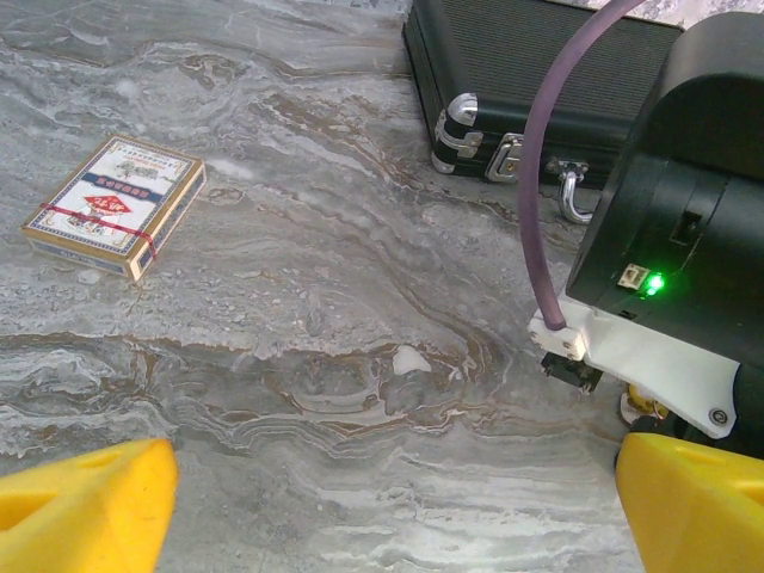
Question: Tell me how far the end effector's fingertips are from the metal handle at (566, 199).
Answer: Roughly 307mm

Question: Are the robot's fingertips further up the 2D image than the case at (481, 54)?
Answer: No

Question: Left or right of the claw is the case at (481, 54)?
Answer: Right

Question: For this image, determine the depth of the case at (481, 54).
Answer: Roughly 352mm

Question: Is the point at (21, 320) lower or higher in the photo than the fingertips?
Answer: Higher

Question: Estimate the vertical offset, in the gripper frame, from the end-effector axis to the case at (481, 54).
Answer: Up by 79mm

